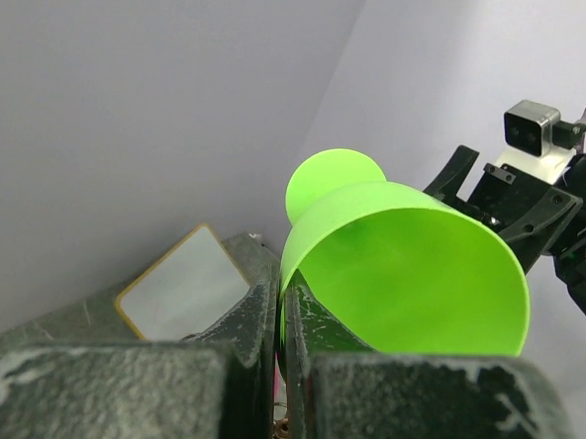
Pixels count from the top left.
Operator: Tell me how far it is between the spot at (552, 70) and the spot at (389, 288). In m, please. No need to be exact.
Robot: From the spot at (552, 70) to the spot at (389, 288) it is 0.67 m.
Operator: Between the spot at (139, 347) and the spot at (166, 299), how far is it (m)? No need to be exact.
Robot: Measured point to point, the spot at (166, 299) and the spot at (139, 347) are 0.70 m apart.
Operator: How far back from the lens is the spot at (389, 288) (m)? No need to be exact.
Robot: From where the picture was taken, the spot at (389, 288) is about 0.19 m away.
